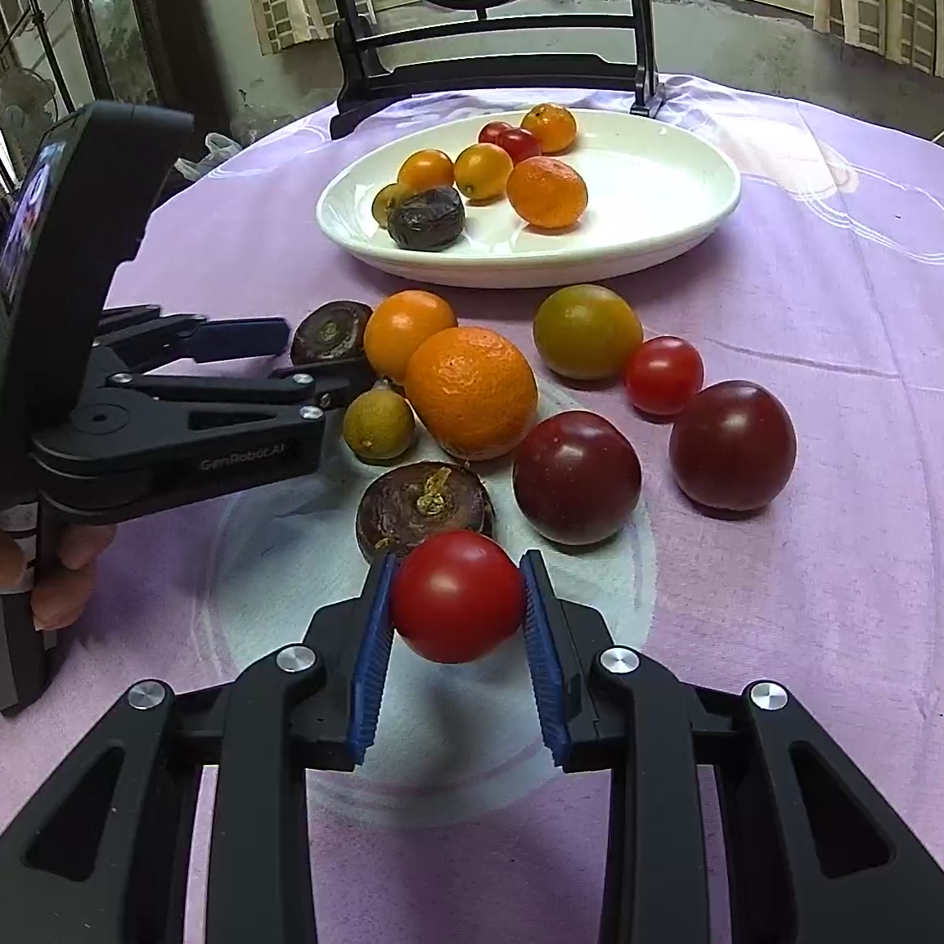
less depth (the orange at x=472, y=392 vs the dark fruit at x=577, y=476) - The dark fruit.
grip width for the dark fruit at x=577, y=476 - 0.04 m.
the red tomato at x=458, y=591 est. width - 0.03 m.
